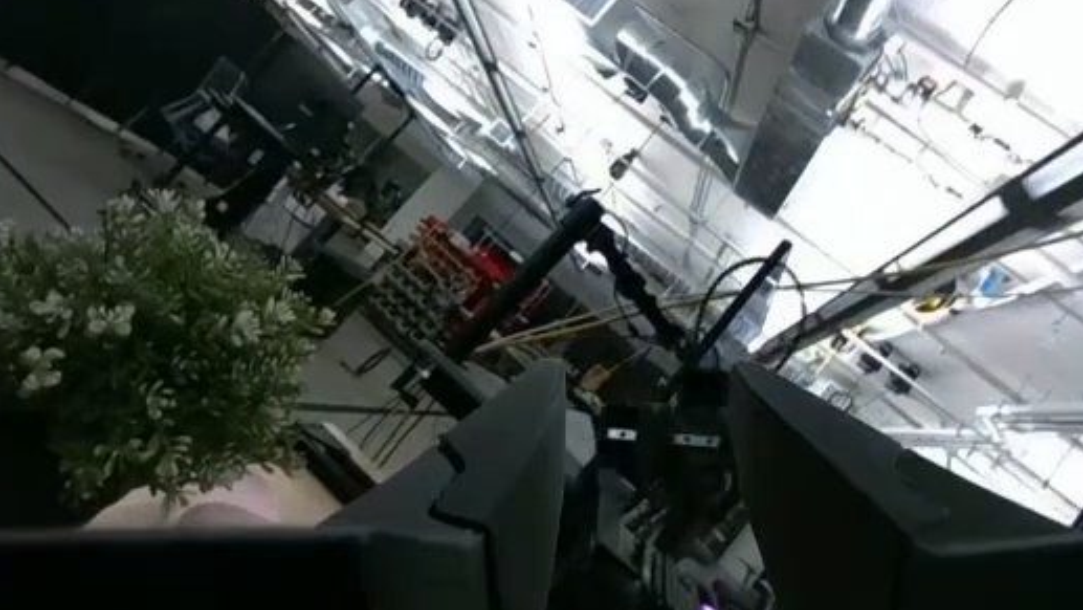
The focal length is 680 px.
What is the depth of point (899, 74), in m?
2.833
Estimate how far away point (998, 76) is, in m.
2.530
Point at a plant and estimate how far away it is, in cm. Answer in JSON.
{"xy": [128, 328], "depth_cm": 31.8}
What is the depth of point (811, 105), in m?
2.784
